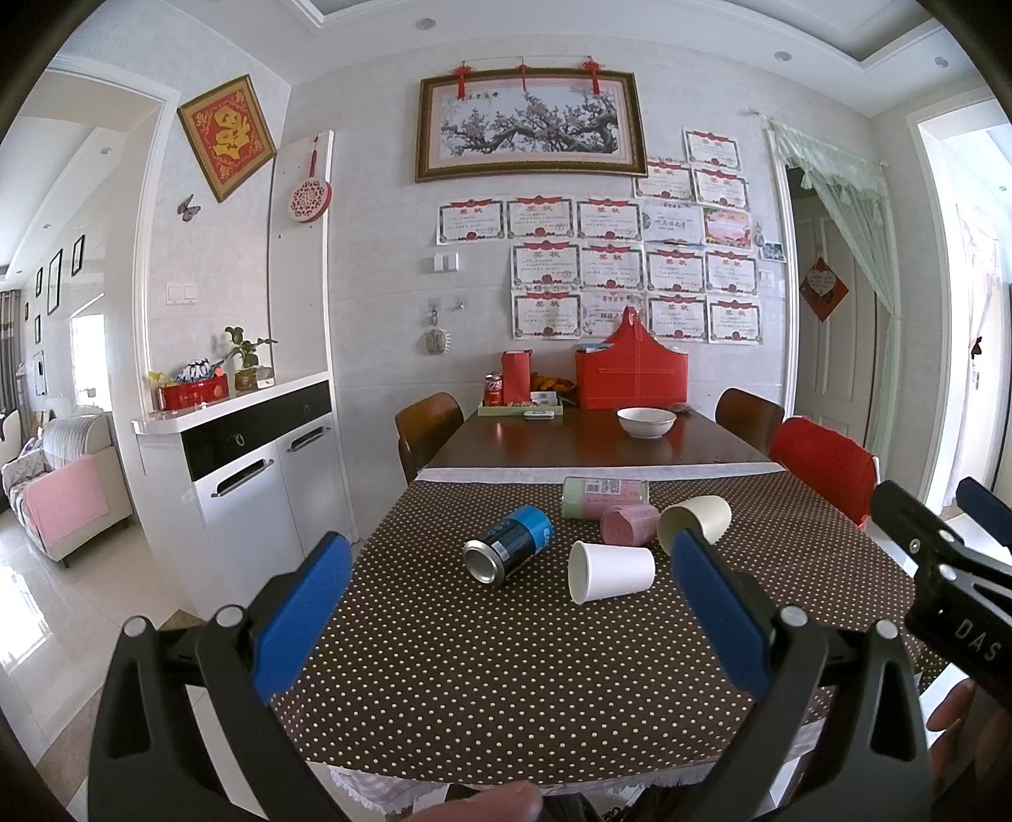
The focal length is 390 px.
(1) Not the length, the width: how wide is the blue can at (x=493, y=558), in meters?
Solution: 0.058 m
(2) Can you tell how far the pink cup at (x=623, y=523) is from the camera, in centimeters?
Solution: 49.6 cm
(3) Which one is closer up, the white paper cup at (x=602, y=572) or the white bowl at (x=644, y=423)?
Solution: the white paper cup
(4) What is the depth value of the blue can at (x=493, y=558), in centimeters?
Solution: 42.9 cm
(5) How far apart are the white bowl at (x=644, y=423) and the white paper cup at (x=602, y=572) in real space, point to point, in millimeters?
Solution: 674 mm
